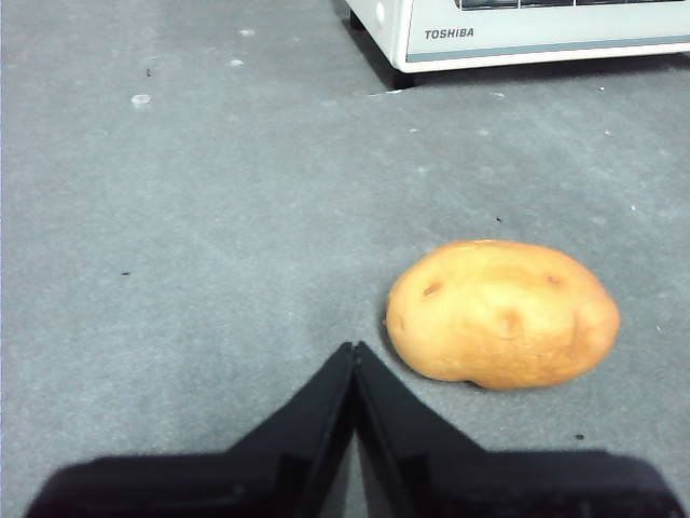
### Need the potato located at x=501, y=313's length. (Unit: cm) No need to be exact.
I'd guess 9 centimetres.

### Find the true width of the potato located at x=501, y=313. (Unit: cm) No need to be exact.
About 6 centimetres, judging by the image.

### Camera distance of the potato located at x=501, y=313, in cm? No need to be exact.
The potato located at x=501, y=313 sits about 19 centimetres away.

